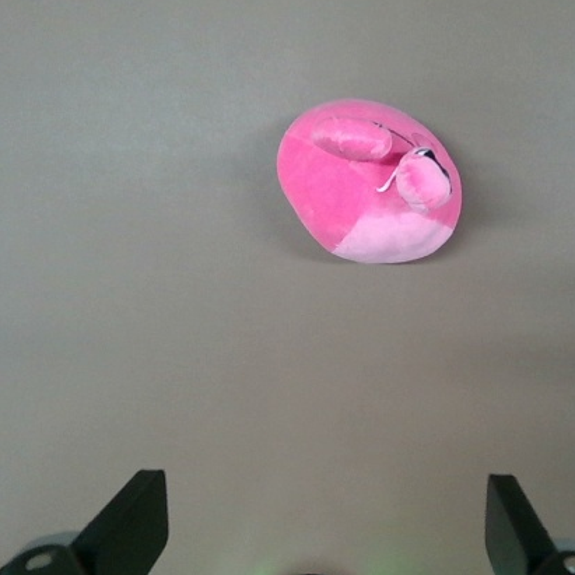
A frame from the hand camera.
Q1. Robot, how far forward along the tool axis is the small pale-pink-and-white plush from your fingertips? (in centimeters) Use a full sentence.
A1. The fingertips would draw level with the small pale-pink-and-white plush after a forward move of 27.1 cm.

Q2. How much do I need to move up or down, in my own frame, to center the gripper on the small pale-pink-and-white plush? (in centimeters) Use a full sentence.
A2. According to the wrist camera, the small pale-pink-and-white plush sits relative to the claw's center line at 15.8 cm up.

